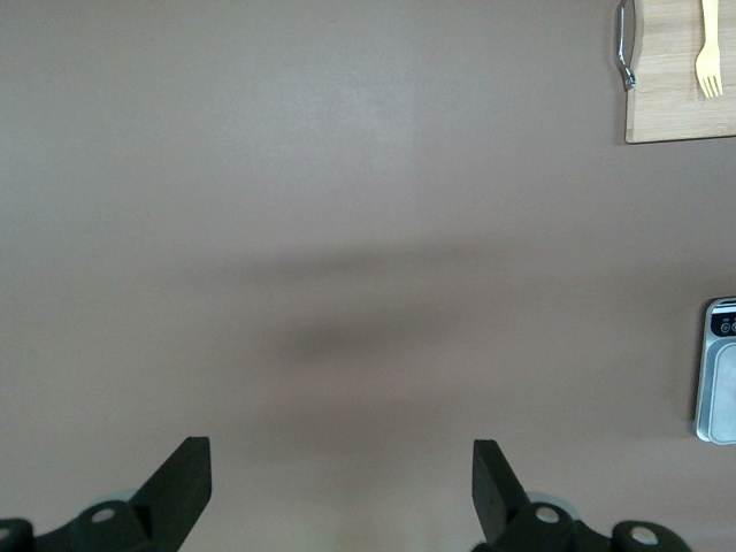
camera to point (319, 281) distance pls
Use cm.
55 cm

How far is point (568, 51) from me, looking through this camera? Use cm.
50 cm

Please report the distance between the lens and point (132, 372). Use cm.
57 cm

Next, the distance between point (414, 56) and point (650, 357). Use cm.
49 cm

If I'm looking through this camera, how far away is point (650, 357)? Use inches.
23 in

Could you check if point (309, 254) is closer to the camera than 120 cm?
yep

